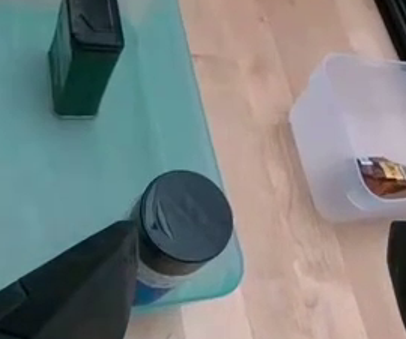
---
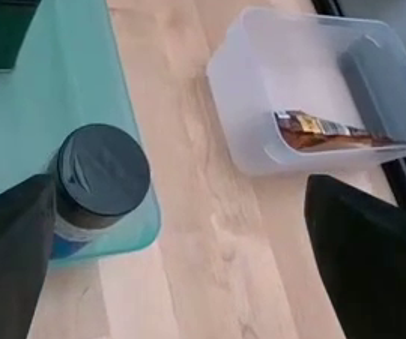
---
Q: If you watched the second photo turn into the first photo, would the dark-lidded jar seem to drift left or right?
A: right
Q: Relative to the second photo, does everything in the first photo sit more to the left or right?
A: right
